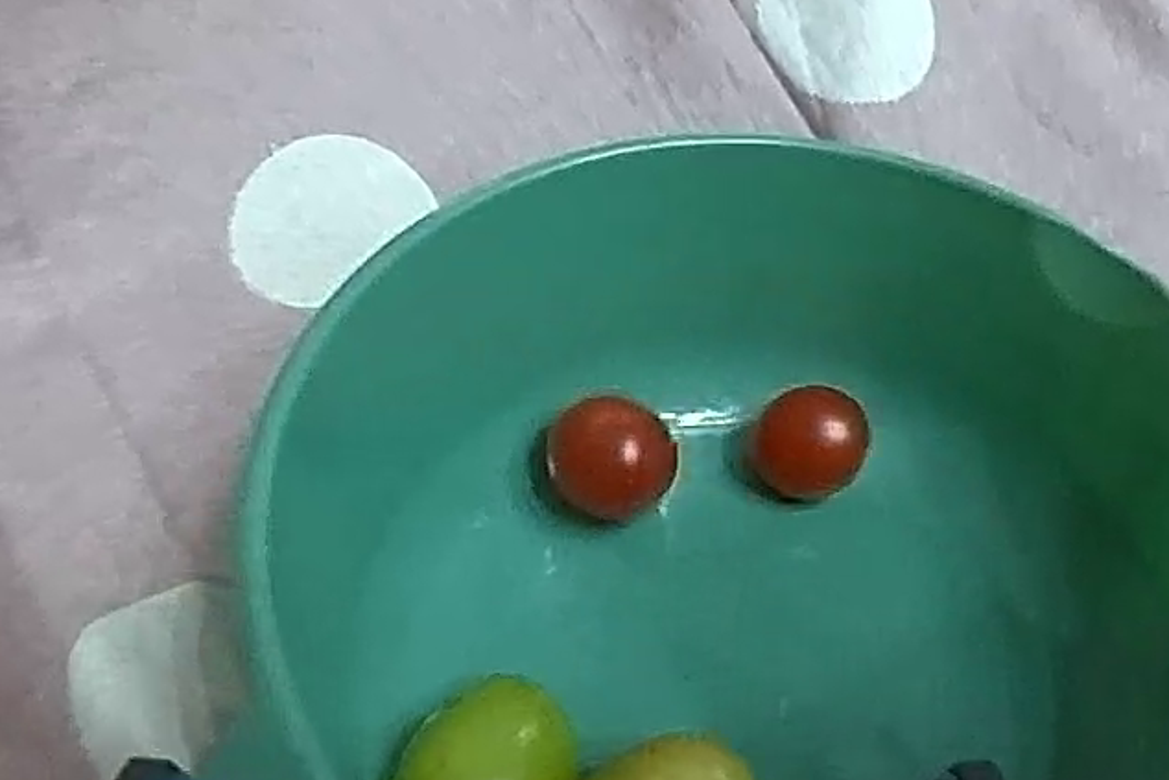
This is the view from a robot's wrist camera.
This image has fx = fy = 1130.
Operator: Is the green bowl seen at (1081, 463) found to the left or right of the round red tomato seen at (609, 454) in this wrist-cam image?
Robot: Right.
Operator: From what you can see, is the round red tomato seen at (609, 454) narrow enough to fit between fingers opened to 6 cm? Yes or no?
Robot: Yes.
